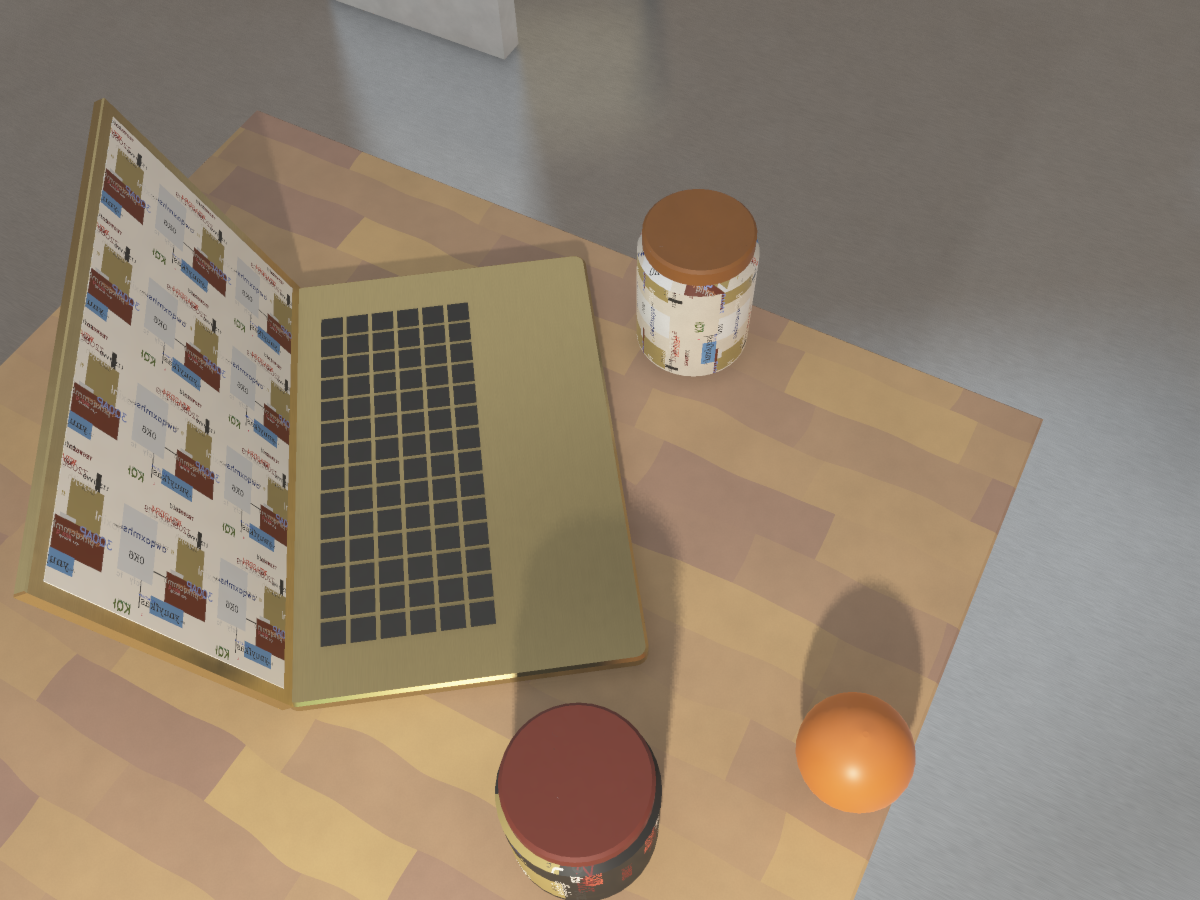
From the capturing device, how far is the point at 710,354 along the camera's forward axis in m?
0.772

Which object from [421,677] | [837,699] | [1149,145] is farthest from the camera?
[1149,145]

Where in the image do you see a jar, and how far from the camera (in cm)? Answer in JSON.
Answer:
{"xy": [579, 801], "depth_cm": 54.3}

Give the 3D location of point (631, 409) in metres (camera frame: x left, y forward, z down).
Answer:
(-0.023, 0.786, -0.029)

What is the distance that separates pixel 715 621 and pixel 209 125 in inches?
64.23

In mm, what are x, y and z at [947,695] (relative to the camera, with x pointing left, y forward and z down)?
(-440, 1375, 311)

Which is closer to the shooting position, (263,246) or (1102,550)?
(263,246)

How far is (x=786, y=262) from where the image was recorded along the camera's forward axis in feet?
5.756

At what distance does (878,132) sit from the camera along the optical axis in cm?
190.4

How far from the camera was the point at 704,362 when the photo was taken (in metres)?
0.779

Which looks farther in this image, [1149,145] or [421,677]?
[1149,145]

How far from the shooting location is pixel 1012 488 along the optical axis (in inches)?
29.32

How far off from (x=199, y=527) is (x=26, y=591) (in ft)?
0.453

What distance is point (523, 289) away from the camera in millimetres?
832

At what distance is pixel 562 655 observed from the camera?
2.222 feet

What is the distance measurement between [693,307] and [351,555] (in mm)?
280

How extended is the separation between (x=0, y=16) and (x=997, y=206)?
6.293 ft

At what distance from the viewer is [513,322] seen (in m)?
0.815
